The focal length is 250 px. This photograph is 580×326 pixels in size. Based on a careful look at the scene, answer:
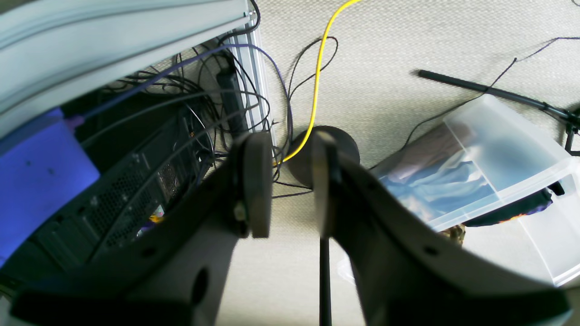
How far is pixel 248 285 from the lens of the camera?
1054mm

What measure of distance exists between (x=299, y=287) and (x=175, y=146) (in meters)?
0.80

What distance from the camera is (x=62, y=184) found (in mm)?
131

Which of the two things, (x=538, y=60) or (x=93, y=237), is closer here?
(x=93, y=237)

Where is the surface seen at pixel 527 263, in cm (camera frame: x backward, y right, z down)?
(-78.0, 75.5, 32.0)

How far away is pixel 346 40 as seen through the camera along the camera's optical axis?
524 millimetres

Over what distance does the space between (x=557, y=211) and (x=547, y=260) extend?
0.453ft

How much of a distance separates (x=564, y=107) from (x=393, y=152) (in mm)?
392

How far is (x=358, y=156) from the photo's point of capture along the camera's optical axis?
678 mm

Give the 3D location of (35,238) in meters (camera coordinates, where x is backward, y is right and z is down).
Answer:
(-0.257, -0.269, 0.079)

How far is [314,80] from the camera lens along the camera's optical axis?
1.885 feet

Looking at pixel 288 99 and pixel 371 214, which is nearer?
pixel 371 214

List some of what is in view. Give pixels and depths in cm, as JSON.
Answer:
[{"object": "computer case", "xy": [113, 199], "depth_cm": 35.6}]

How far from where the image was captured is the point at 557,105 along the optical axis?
570mm

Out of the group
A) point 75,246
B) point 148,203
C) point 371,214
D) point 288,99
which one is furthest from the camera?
point 288,99

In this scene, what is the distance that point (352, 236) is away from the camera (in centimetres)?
8.6

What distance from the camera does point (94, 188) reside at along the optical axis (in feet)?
1.06

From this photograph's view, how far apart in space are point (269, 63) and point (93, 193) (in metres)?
0.41
